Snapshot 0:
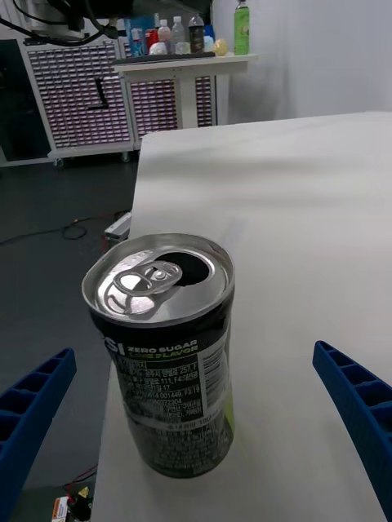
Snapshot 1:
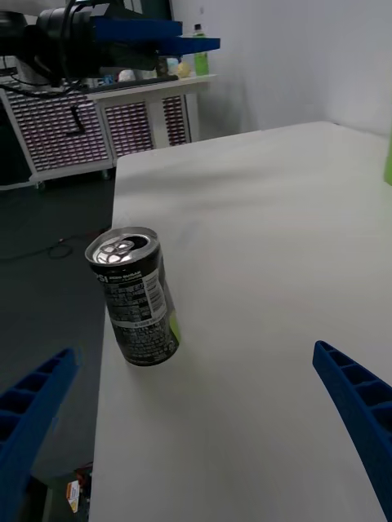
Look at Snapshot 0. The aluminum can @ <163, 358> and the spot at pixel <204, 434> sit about 4.9cm from each other.
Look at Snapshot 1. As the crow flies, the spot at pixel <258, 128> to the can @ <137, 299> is 145.8cm.
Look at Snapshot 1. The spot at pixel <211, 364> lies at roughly 25.5cm from the camera.
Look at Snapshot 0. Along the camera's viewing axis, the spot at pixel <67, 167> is 329.5cm out.
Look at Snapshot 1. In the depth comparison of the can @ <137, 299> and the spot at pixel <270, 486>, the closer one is the spot at pixel <270, 486>.
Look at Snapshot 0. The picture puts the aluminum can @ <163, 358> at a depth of 9.6cm.
